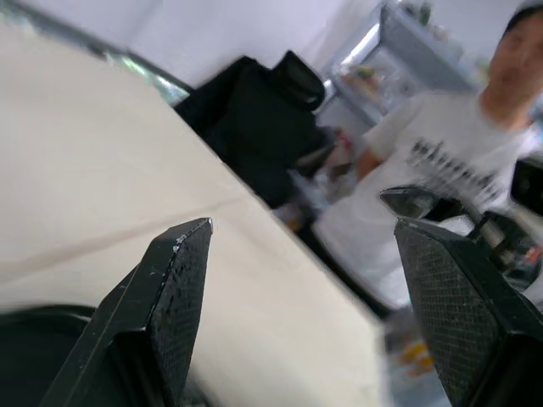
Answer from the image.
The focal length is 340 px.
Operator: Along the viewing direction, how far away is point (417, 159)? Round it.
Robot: 88cm
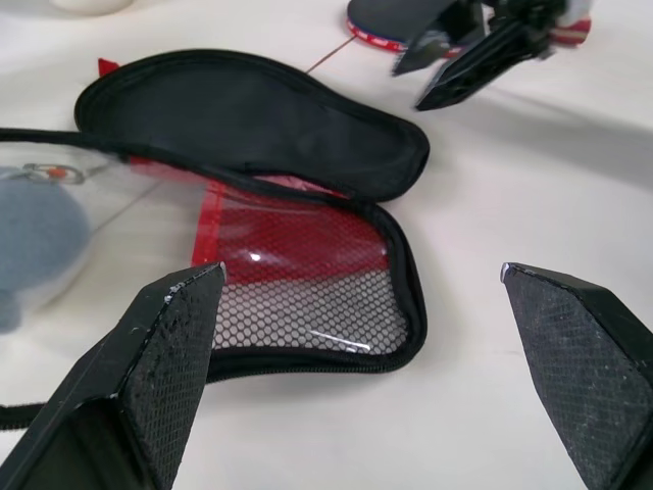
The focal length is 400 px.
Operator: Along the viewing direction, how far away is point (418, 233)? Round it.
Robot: 25cm
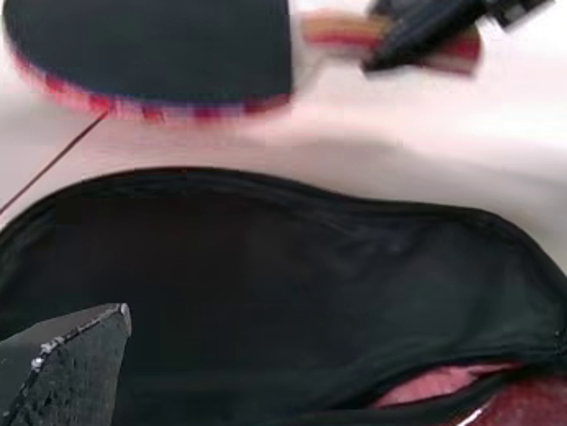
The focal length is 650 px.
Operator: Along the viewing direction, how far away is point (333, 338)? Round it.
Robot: 27cm
